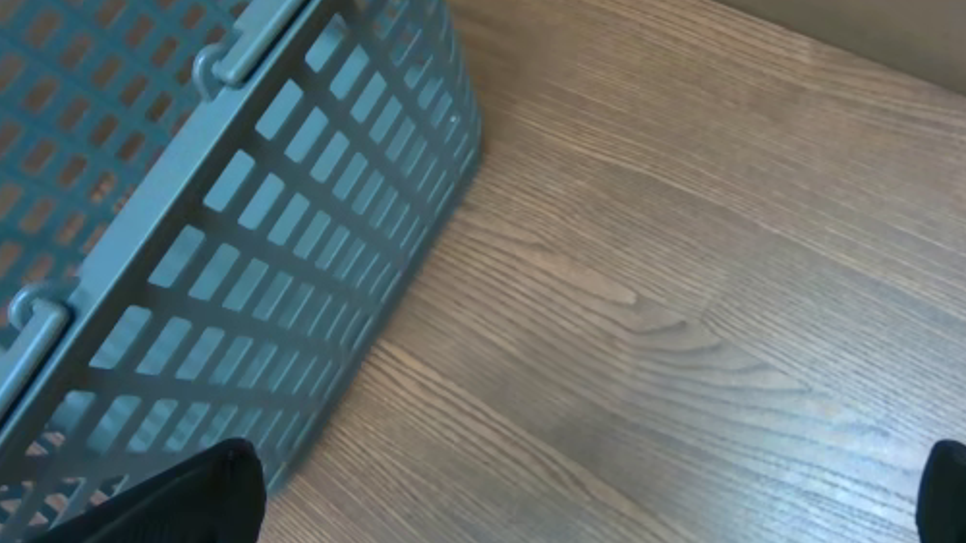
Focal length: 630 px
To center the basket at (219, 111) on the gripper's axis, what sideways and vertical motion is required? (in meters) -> Left by 0.129m, up by 0.020m.
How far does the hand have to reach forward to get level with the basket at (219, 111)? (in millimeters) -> Approximately 152mm.
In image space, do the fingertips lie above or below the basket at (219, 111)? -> Below.
